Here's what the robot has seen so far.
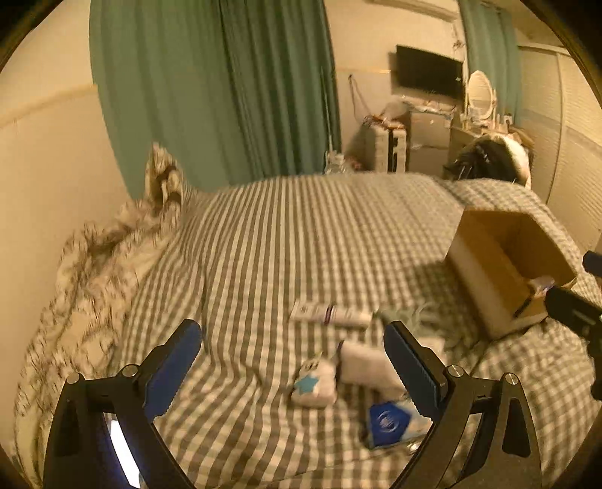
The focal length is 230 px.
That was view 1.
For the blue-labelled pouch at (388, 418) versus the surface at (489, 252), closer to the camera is the blue-labelled pouch at (388, 418).
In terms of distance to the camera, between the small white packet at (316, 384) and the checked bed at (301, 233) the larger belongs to the checked bed.
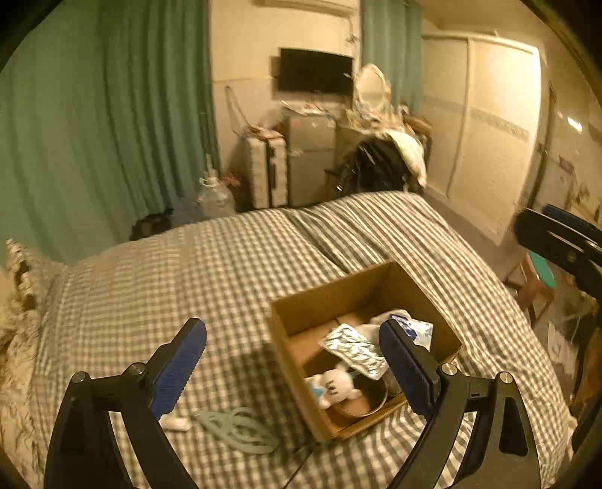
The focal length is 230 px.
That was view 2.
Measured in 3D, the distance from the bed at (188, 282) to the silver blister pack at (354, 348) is 13.3 inches.
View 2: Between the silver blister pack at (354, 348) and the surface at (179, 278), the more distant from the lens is the surface at (179, 278).
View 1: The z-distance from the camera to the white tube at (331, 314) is 12.4 inches.
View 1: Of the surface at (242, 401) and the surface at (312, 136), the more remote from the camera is the surface at (312, 136).
